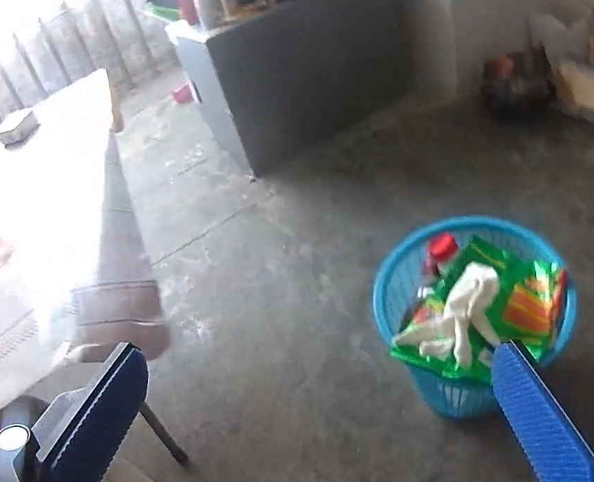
**Question:** How far away from the viewer does the spot at pixel (162, 400) sit? In cm, please. Number only.
**Answer:** 72.3

**Question:** From where the camera stands, is the spot at pixel (379, 370) or the spot at pixel (186, 29) closer?
**Answer:** spot at pixel (379, 370)

**Question:** For this image, is the spot at pixel (174, 264) less than 50cm away from the camera? Write 1 for yes and 0 for no.
**Answer:** 0

**Question:** What distance is the spot at pixel (549, 314) from the camera at? In cm, please. Number only.
**Answer:** 44.8

**Question:** I'd like the distance from the camera to the spot at pixel (442, 109). In cm, please. Number only.
**Answer:** 115.2

**Question:** What's the z-distance of the spot at pixel (255, 194) from the camera? In cm, please. Number only.
**Answer:** 107.7

